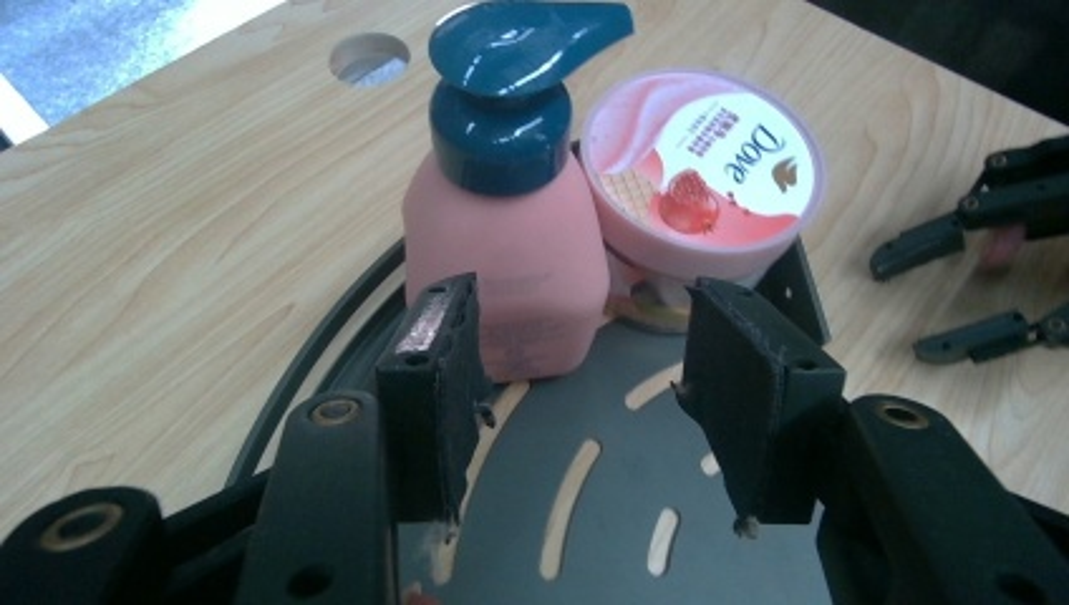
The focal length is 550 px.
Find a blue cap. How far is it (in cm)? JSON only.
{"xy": [510, 46], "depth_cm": 12.8}
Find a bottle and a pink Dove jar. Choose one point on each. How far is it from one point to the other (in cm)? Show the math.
Bottle: pixel (500, 202), depth ~ 15.2 cm
Pink Dove jar: pixel (702, 167), depth ~ 21.0 cm
Difference across the image ~ 7.8 cm
Depth difference = 21.0 - 15.2 = 5.8 cm
Total distance = sqrt(difference across the image**2 + depth difference**2) = sqrt(7.8**2 + 5.8**2) = 9.7 cm
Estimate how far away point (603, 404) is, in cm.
23.8
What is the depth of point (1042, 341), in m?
0.218
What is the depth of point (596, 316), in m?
0.191
